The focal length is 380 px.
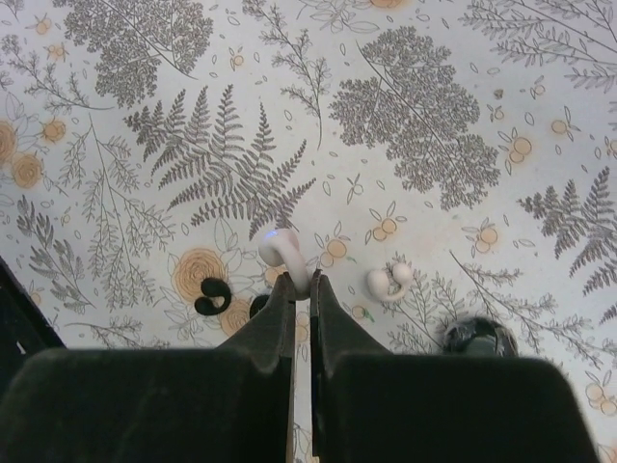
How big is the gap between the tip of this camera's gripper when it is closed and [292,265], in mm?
17

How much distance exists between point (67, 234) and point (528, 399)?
1.081 ft

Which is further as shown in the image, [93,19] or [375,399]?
[93,19]

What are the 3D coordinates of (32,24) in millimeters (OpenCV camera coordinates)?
(-233, -178, 316)

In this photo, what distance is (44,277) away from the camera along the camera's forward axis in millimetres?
290

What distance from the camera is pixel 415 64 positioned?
25.1 centimetres

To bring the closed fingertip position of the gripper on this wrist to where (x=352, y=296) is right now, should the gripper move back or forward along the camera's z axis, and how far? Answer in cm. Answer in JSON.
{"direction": "forward", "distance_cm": 9.6}

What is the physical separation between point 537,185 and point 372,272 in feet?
0.37

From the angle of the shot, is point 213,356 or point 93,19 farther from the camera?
point 93,19

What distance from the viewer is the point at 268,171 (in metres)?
0.26

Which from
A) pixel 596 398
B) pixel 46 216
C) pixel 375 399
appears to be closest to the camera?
pixel 375 399

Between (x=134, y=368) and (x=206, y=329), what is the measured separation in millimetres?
240

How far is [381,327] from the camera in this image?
239 mm

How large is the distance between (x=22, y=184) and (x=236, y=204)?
18.5cm

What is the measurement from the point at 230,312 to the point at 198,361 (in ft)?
0.76

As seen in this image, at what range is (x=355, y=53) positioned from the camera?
260 millimetres

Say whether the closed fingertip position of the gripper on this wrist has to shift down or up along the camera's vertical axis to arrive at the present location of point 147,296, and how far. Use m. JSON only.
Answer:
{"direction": "down", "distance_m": 0.025}

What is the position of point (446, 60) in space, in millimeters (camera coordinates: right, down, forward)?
(91, -116, 248)

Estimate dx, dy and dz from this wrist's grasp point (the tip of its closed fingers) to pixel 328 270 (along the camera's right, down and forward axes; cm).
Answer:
(1.4, 0.4, 10.0)

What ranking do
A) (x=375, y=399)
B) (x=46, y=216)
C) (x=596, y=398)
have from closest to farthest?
(x=375, y=399)
(x=596, y=398)
(x=46, y=216)

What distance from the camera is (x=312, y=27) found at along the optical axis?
268mm

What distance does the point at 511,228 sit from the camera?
0.23m

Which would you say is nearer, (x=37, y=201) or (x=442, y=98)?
(x=442, y=98)

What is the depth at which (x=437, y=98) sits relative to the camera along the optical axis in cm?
24.7

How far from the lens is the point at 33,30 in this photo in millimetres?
315

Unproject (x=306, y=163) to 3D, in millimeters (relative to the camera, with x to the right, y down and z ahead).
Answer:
(-2, -49, 259)

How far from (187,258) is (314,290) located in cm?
16.9
